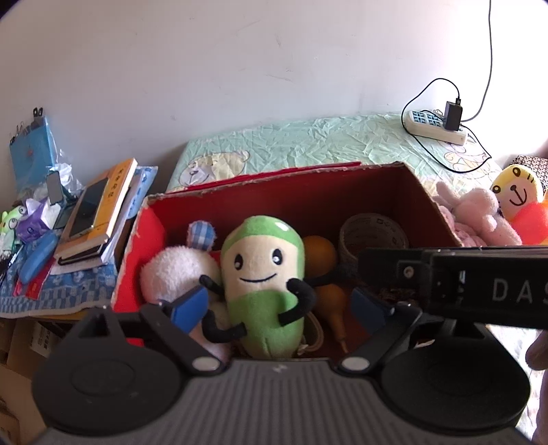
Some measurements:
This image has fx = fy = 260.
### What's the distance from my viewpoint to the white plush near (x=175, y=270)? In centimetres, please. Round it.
20 cm.

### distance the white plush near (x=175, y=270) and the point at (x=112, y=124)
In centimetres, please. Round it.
60 cm.

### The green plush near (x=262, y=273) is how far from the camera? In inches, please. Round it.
8 in.

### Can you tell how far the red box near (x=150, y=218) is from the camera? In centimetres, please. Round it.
25 cm.

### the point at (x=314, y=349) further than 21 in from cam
No.

